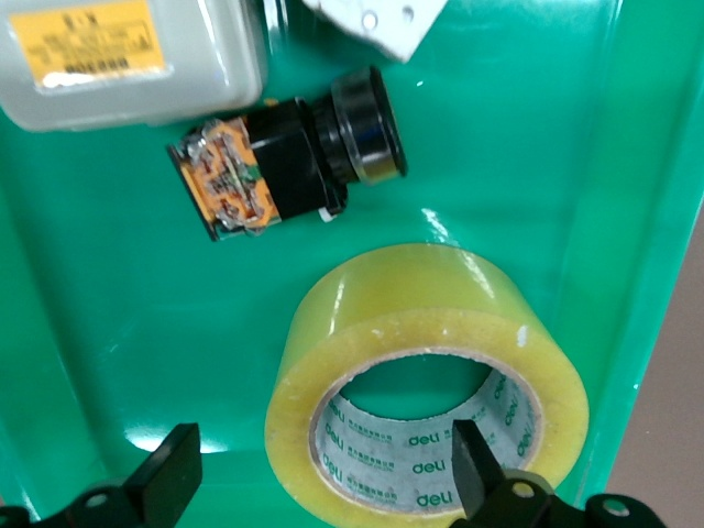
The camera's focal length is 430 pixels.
<question>Find the tape. Give the pixel, then the depth in inches.</question>
<answer>(x=425, y=385), 7.7 inches</answer>
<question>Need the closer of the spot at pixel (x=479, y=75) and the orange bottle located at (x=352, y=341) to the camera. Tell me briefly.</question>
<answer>No orange bottle in view, so I can't say.</answer>
